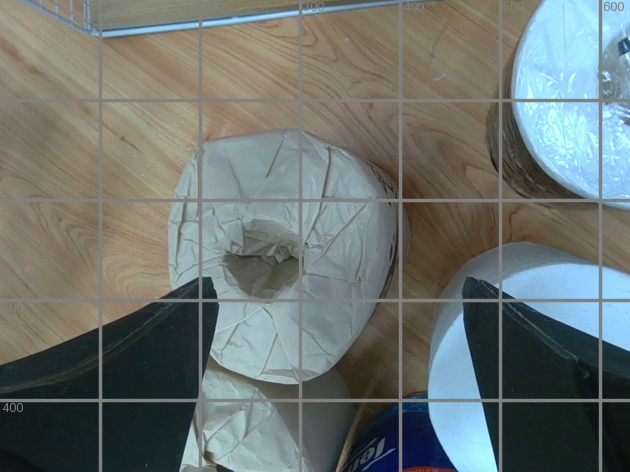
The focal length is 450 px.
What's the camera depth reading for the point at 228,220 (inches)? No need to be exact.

7 inches

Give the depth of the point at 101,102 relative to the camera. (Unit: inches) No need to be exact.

13 inches

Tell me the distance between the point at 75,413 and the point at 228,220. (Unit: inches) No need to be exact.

5 inches

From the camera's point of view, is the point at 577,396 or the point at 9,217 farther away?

the point at 9,217

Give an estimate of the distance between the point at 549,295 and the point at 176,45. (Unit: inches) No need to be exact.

11 inches

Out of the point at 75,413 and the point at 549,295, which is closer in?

the point at 75,413

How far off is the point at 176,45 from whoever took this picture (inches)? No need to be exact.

13 inches

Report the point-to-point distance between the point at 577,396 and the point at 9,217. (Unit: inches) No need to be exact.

16 inches

